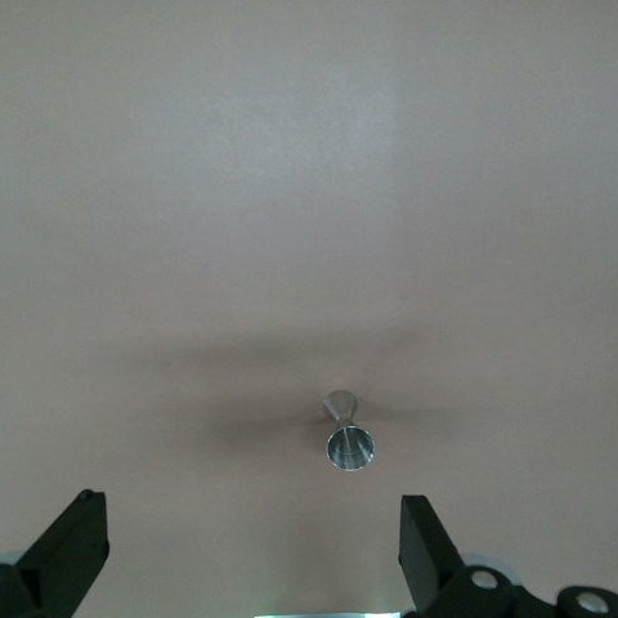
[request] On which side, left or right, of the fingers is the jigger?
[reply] right
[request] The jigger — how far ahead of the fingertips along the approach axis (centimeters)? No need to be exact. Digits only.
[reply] 33
